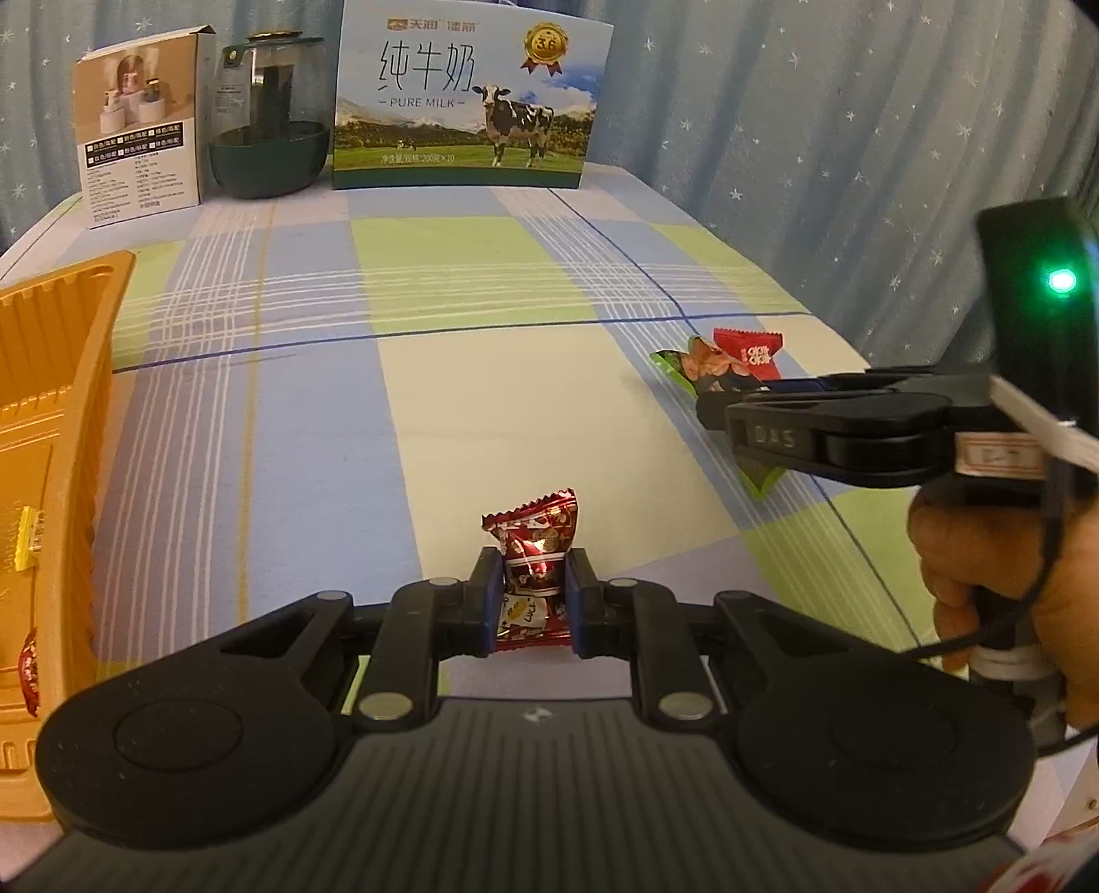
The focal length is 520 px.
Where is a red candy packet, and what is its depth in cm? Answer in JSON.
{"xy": [536, 534], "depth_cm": 15.7}
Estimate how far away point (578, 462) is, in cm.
24.5
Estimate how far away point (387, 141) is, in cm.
42.8
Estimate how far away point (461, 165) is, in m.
0.47
